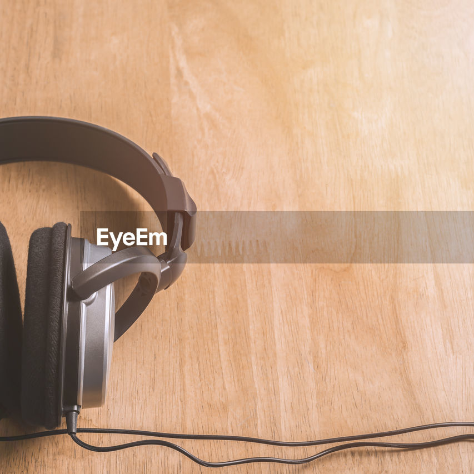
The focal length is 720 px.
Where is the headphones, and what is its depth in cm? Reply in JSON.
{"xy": [54, 279], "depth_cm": 35.3}
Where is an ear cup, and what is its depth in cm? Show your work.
Location: (44, 327)
Edges: (39, 425), (48, 227)
Span in pixels = √((48 - 39)² + (425 - 227)²) = 198 px
Actual span ≈ 9.7 cm
Depth = focal length × actual span / span in pixels = 720 × 9.7 / 198 = 35.3 cm
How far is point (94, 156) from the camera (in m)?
0.481
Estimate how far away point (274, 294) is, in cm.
46.5
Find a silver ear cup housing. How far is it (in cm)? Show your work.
Location: (90, 330)
Edges: (89, 242), (90, 407)
Span in pixels = √((90 - 89)² + (407 - 242)²) = 165 px
Actual span ≈ 8.3 cm
Depth = focal length × actual span / span in pixels = 720 × 8.3 / 165 = 36.2 cm
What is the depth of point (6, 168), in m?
0.492
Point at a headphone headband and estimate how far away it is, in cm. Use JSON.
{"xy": [5, 151], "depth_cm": 48.2}
